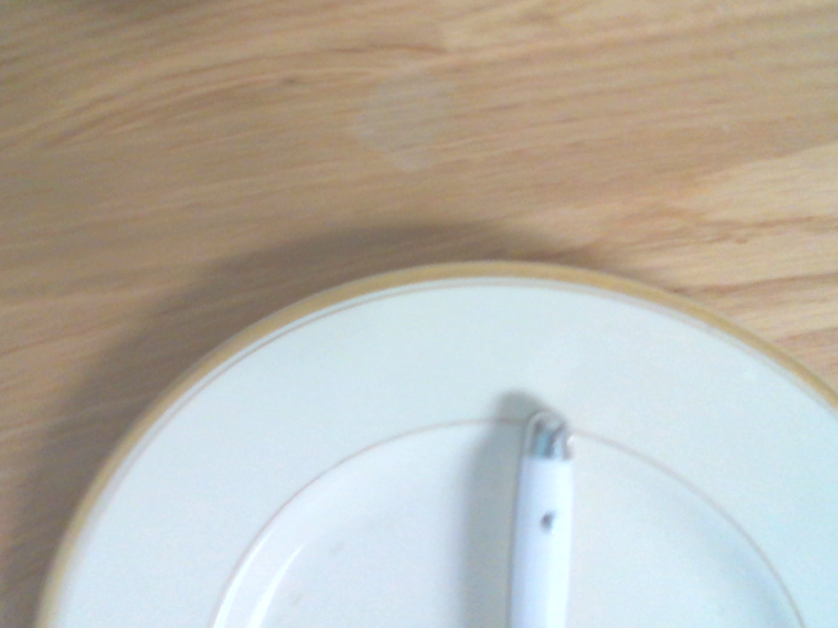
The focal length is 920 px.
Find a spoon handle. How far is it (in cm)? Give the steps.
Location: (540, 506)
Edges: (513, 518), (571, 522)
Apparent span = √((571 − 513)² + (522 − 518)²) = 58 px
True span ≈ 1.5 cm
Depth = focal length × true span ÷ apparent span = 920 × 1.5 ÷ 58 = 23.8 cm
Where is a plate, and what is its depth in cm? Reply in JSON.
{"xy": [320, 413], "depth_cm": 24.4}
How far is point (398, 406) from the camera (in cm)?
24.6
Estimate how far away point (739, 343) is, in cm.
23.8
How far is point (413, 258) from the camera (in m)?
0.26
